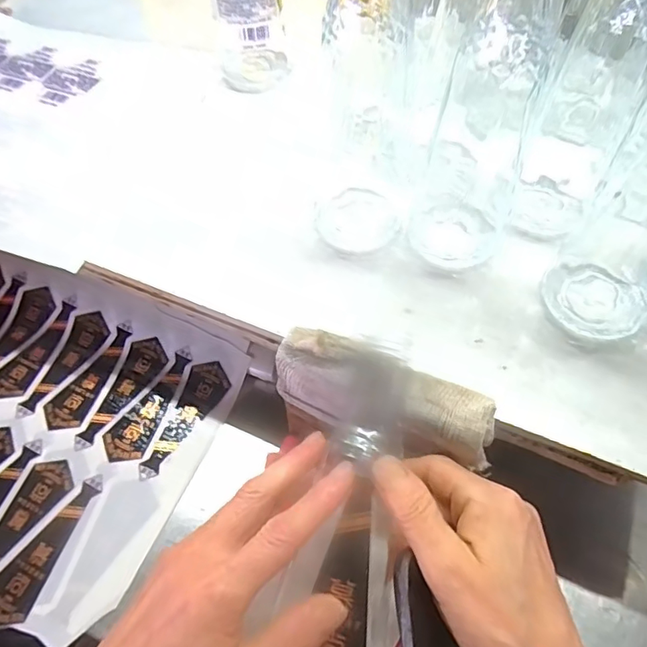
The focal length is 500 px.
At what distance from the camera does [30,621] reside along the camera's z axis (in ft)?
1.12

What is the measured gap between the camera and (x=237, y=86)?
0.47 metres

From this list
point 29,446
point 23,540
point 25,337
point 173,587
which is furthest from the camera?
point 25,337

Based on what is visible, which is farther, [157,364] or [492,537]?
[157,364]

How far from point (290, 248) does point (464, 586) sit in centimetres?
24.4

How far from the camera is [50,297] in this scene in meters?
0.48

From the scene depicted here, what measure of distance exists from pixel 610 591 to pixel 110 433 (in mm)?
397

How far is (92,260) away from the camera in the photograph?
373 mm

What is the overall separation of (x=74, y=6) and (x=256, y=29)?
32.6cm

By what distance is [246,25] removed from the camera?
416 millimetres

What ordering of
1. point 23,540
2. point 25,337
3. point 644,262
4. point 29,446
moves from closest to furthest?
point 644,262, point 23,540, point 29,446, point 25,337

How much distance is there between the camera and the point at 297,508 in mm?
239

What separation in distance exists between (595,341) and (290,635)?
24.4 cm

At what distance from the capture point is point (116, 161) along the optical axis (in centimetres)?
42.8

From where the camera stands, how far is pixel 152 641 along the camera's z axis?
0.22m

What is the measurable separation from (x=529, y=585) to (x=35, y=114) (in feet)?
1.74

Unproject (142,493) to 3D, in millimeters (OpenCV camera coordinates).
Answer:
(-137, 130, 384)

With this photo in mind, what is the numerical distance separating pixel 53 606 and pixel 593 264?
437mm

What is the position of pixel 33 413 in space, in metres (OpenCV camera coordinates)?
(-0.245, 0.076, 0.426)

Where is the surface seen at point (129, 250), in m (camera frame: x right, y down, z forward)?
(-0.146, -0.055, 0.380)

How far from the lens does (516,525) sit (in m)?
0.23

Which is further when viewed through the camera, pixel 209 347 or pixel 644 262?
pixel 209 347

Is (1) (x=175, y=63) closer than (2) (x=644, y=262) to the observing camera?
No
